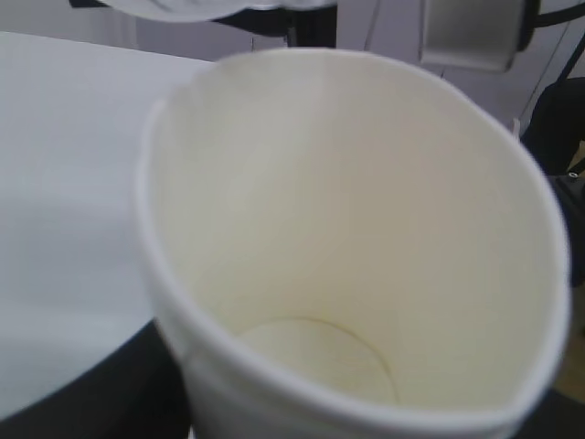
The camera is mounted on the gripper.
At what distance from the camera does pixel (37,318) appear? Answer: Its depth is about 8.2 in.
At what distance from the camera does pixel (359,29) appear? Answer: Its depth is about 60.4 in.
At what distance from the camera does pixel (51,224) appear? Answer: Its depth is about 10.0 in.
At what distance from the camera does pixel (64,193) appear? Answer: Its depth is about 10.9 in.
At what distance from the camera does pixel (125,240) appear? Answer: Its depth is about 10.0 in.
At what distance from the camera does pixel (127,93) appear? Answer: Its depth is about 15.2 in.
